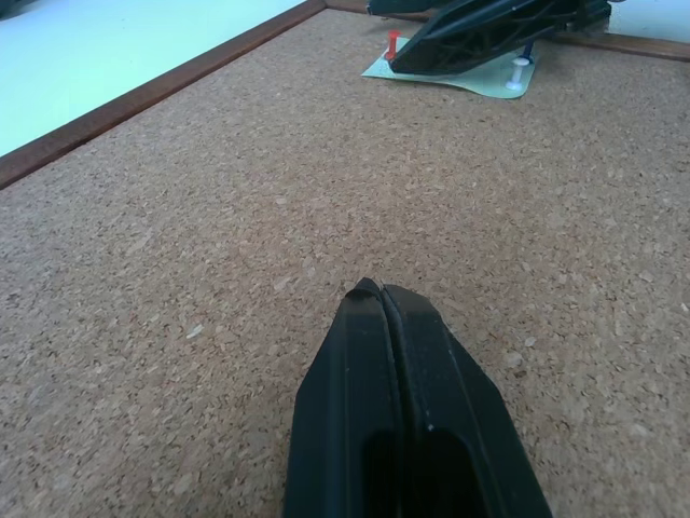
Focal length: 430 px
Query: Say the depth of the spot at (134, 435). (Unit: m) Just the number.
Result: 0.090
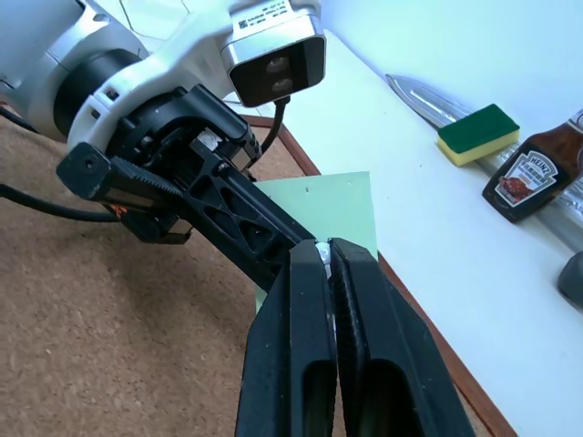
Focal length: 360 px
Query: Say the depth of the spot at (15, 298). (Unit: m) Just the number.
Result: 0.166
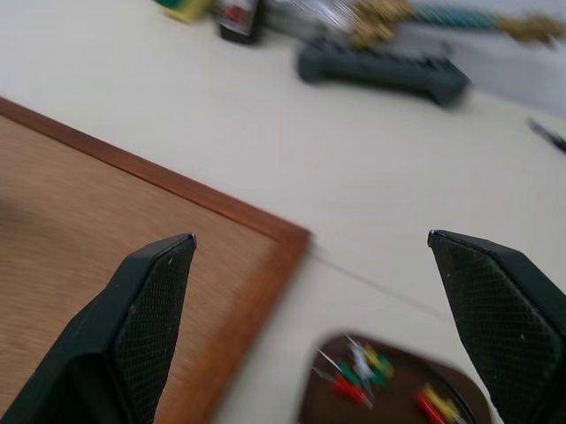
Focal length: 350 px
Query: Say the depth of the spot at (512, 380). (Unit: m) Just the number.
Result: 0.067
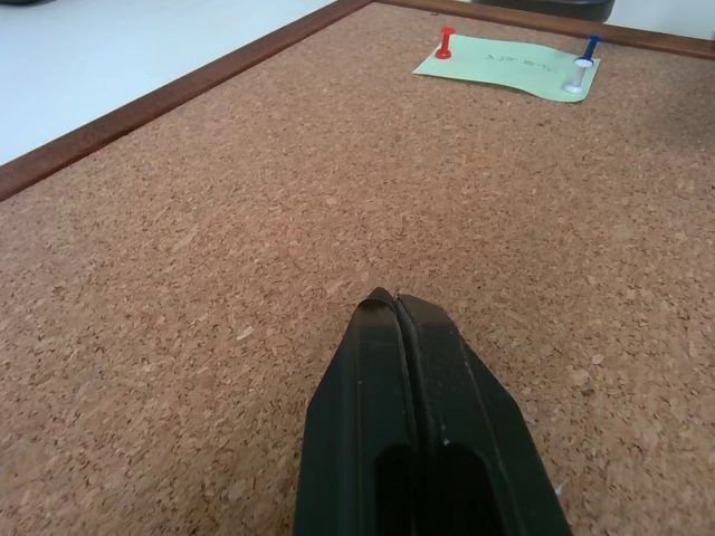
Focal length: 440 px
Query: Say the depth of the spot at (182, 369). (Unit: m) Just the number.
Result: 0.102
